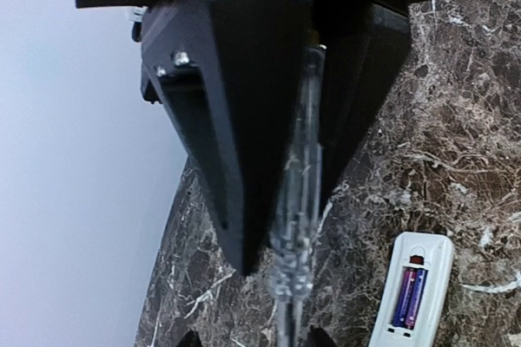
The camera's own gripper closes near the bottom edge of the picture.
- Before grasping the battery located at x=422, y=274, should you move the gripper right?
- Yes
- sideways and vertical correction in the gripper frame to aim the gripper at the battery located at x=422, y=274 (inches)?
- Right 4.9 in, down 1.9 in
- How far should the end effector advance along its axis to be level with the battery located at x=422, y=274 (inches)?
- 3.1 in
